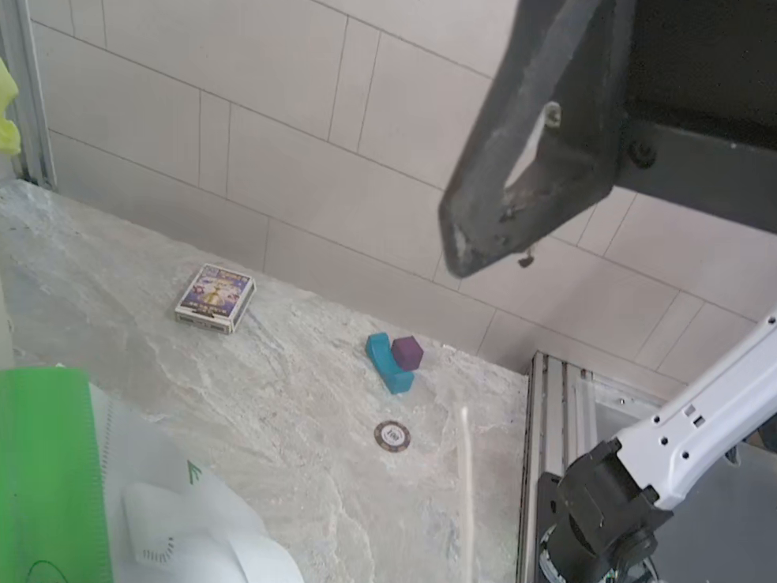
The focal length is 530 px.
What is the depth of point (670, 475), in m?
0.420
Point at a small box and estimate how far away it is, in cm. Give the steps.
Pixel: (215, 298)
Opposite edges: (189, 286), (243, 312)
Span in pixels = √((243 - 189)² + (312 - 286)²) = 60 px
Physical span ≈ 7.1 cm
Distance from the camera = focal length · physical span / span in pixels = 530 · 7.1 / 60 = 62.7 cm
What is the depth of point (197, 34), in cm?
59.1
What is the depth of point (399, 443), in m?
0.573
